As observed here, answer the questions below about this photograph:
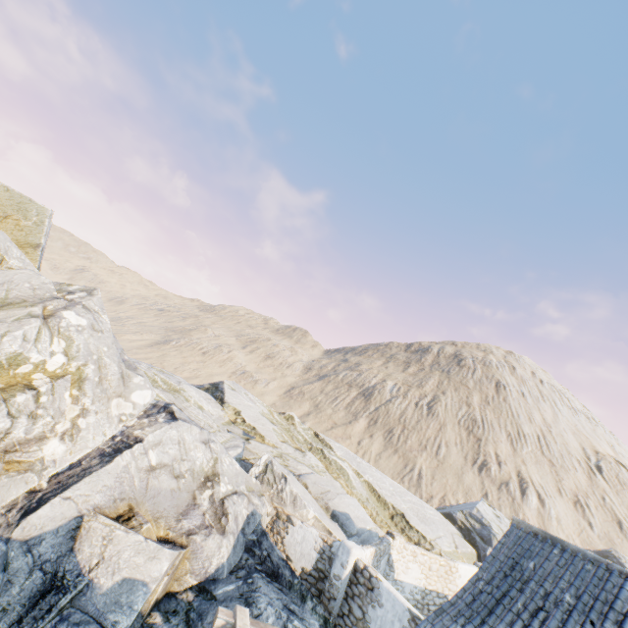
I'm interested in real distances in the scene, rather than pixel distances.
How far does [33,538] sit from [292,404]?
62.0m

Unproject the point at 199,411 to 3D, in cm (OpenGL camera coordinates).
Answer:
(-668, -571, -1836)

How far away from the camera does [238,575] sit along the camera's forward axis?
9039 millimetres

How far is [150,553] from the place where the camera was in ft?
25.7

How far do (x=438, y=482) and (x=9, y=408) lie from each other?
178ft

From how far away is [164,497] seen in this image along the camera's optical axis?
9.63 metres

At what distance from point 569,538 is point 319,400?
4462cm

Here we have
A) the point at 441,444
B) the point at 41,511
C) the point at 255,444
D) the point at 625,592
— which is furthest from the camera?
the point at 441,444

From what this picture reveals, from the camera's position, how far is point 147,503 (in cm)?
922

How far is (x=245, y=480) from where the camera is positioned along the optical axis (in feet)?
40.6

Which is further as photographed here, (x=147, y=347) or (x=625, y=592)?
(x=147, y=347)

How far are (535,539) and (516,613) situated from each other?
5.51 feet

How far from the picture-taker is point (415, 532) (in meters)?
19.6

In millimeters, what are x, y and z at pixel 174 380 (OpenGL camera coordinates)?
(-9066, -4295, -20359)

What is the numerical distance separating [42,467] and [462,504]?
32.2m

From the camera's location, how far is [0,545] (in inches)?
232

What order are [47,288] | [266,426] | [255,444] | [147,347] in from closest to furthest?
[47,288] → [255,444] → [266,426] → [147,347]

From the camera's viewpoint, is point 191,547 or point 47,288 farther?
point 47,288

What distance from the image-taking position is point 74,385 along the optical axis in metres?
9.23

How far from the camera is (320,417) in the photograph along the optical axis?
62906mm

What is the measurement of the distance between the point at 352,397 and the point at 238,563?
63784 millimetres

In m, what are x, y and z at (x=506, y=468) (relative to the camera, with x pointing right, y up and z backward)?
(32.18, -25.79, -52.41)

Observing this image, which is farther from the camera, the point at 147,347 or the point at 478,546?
the point at 147,347
